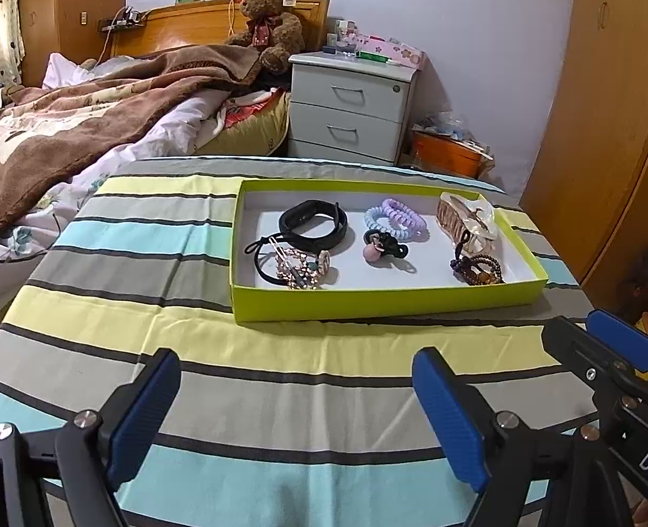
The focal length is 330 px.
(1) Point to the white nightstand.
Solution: x=348, y=107
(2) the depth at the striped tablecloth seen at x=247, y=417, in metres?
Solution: 0.169
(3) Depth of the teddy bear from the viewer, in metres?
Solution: 0.979
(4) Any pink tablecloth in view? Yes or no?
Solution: no
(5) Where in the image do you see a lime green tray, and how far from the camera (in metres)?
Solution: x=385, y=306, 0.227 m
